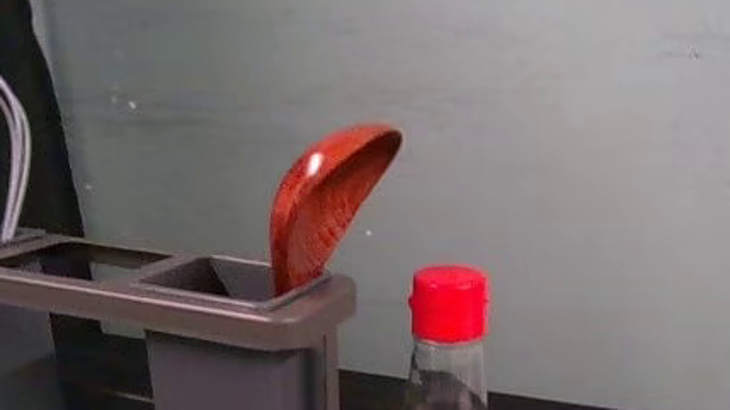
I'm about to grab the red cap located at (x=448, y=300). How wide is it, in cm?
3 centimetres
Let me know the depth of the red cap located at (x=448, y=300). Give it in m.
0.24 metres
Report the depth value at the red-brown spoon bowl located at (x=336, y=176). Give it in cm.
22 centimetres
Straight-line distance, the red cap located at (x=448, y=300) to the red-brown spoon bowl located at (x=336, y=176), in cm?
6 centimetres
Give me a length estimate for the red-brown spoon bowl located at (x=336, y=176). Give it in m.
0.06 metres
